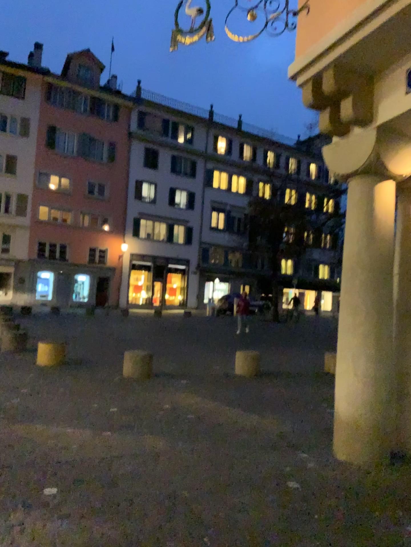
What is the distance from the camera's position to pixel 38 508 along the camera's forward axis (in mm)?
2848

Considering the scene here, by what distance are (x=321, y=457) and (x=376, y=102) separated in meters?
3.23

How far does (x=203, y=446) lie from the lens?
4.20 meters

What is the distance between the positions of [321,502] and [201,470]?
0.94m

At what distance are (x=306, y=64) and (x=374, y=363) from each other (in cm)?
284

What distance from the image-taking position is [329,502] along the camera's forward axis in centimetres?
318

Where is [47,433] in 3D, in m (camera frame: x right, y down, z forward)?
(-1.50, 1.58, 4.33)

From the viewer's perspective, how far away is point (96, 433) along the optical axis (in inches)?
173

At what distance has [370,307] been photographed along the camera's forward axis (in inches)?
169

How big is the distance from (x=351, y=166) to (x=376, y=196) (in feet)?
1.24

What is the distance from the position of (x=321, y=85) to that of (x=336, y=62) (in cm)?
39

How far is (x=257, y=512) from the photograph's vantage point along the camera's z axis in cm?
293

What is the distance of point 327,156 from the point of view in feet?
14.9

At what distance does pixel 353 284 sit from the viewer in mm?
4320

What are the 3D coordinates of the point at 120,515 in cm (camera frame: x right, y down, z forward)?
(-52, 153, 281)

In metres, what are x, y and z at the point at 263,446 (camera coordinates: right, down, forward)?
(0.56, 1.72, 4.37)

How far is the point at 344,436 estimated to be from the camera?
4.12 m
